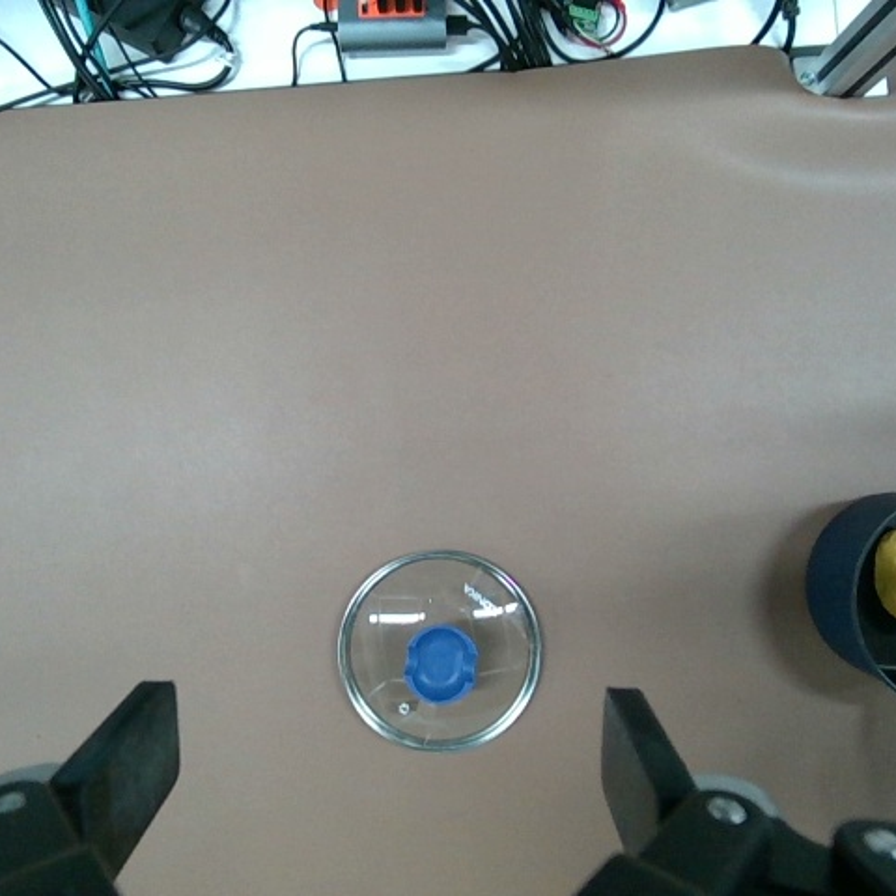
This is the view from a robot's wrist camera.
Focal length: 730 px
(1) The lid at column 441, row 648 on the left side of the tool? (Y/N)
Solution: N
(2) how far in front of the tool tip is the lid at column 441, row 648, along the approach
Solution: Still 40.1 centimetres.
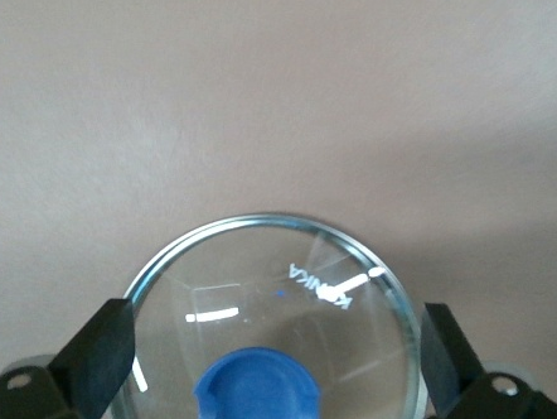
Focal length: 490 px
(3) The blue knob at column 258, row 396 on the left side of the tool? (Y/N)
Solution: Y
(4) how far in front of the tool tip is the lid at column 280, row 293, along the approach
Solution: Still 10.0 centimetres.
